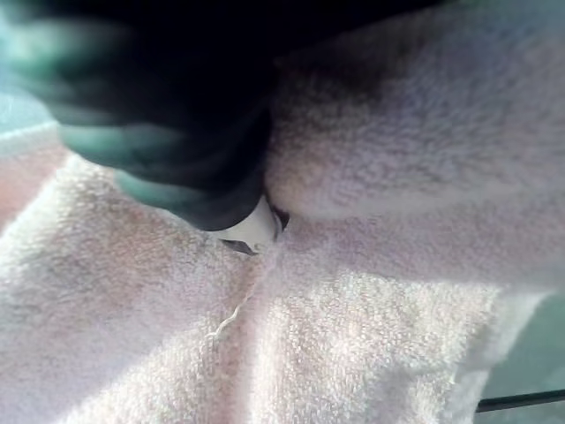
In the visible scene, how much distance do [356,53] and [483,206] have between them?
0.080m

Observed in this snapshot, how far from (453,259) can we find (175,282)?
115mm

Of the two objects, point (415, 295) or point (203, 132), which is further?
point (415, 295)

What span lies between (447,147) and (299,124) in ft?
0.174

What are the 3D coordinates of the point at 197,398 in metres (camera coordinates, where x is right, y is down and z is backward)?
(-0.031, 0.071, -0.107)

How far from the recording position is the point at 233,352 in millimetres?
111

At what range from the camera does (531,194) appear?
10.3cm

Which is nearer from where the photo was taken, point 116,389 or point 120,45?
point 120,45

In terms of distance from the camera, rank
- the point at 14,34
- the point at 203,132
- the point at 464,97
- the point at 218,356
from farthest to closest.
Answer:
the point at 218,356, the point at 464,97, the point at 203,132, the point at 14,34

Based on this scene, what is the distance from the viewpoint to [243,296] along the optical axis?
11.1cm

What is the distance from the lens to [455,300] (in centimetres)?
11.9

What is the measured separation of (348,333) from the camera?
0.111 m

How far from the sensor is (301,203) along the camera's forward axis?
10.1cm

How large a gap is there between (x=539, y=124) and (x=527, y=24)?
35 millimetres

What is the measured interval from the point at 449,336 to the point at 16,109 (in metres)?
0.215

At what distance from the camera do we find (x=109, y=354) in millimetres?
111

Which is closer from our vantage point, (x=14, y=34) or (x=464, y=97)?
(x=14, y=34)

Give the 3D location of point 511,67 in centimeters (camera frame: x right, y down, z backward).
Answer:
(7.0, -4.5, -7.7)

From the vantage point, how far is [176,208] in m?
0.075

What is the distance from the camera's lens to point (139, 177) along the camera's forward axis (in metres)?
0.063

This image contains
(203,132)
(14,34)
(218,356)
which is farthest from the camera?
(218,356)

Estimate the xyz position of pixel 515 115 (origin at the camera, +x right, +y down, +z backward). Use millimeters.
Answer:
(78, -35, -86)

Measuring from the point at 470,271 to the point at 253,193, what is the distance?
102 mm
